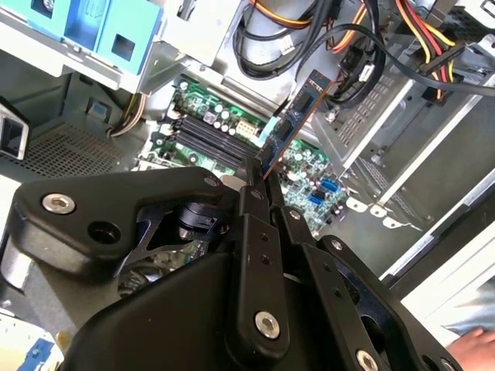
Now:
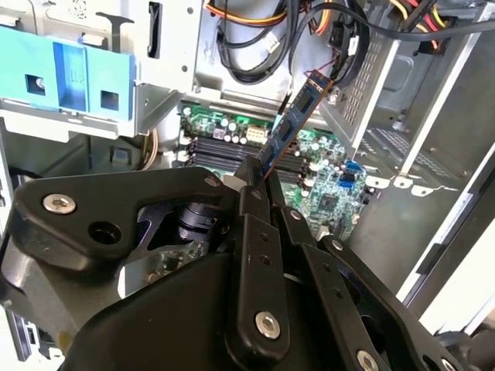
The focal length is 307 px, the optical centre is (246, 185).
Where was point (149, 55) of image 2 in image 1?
[178, 14]
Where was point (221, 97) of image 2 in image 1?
[222, 83]
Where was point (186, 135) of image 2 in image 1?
[175, 109]
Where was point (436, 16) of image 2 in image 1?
[450, 70]
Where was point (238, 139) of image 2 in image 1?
[227, 129]
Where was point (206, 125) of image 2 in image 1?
[198, 105]
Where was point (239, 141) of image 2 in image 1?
[228, 130]
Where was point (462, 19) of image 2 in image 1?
[466, 82]
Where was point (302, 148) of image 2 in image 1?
[285, 155]
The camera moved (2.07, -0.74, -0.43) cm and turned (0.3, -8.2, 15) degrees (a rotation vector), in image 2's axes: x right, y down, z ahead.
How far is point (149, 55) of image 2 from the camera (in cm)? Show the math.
Same point in image 1: (178, 14)
Lens distortion: small
Corrected for the turn = (178, 14) rotated by (-0.3, 8.2, -15) degrees = (183, 38)
Disparity in x = 183 - 149 = 34 px
Pixels from centre = 183 - 246 = -63 px
Depth = (focal length * move right - pixels from centre * move ahead) / disparity = (307 * 2.07 - (-63) * (-0.43)) / 34 = (635.49 - 27.09) / 34 = 608.4 / 34 = 17.9 cm
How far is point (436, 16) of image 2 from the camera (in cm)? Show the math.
Same point in image 1: (450, 70)
Lens distortion: small
Corrected for the turn = (450, 70) rotated by (-0.3, 8.2, -15) degrees = (477, 0)
Disparity in x = 477 - 436 = 41 px
Pixels from centre = 477 - 246 = 231 px
Depth = (focal length * move right - pixels from centre * move ahead) / disparity = (307 * 2.07 - 231 * (-0.43)) / 41 = (635.49 - (-99.33)) / 41 = 734.82 / 41 = 17.9 cm
